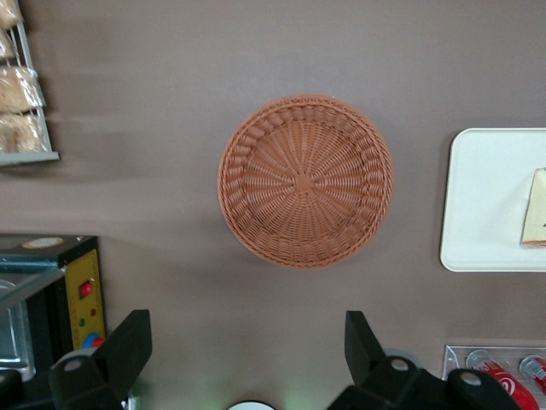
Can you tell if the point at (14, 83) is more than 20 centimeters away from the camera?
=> yep
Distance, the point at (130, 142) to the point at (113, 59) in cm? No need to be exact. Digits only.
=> 14
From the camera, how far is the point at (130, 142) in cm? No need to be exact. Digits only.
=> 60
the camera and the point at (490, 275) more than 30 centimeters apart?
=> yep
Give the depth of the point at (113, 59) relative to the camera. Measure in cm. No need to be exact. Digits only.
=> 58
